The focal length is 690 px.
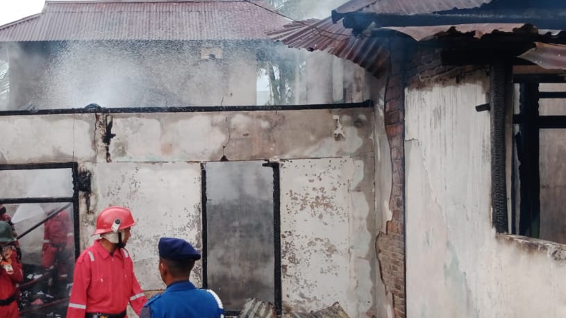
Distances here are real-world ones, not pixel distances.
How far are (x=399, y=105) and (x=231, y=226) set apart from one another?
5701 mm

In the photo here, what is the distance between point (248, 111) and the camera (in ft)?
26.4

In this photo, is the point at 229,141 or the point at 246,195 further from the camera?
the point at 246,195

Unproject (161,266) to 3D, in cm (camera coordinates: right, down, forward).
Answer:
(-74, 66, 412)

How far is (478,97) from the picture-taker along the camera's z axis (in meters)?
5.76

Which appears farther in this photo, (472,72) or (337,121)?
(337,121)

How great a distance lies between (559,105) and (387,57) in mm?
2664

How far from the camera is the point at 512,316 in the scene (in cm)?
530

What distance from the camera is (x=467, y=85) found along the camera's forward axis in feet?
19.5

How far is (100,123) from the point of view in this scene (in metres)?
7.77

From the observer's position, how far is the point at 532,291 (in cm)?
502

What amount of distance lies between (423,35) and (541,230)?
5310 mm

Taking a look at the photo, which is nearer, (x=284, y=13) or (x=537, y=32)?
(x=537, y=32)

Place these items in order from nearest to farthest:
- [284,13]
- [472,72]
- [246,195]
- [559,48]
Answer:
[559,48] < [472,72] < [246,195] < [284,13]

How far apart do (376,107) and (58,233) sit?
22.7 feet

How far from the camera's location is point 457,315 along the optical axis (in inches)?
244

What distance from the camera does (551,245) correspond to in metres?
4.88

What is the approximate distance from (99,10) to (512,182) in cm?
1624

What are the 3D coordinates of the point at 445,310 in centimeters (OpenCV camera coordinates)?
(146, 138, 644)

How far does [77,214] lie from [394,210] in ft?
11.7

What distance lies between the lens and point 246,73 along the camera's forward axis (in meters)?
18.5

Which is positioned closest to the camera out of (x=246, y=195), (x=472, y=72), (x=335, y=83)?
(x=472, y=72)

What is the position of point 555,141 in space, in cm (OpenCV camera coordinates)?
(343, -20, 927)
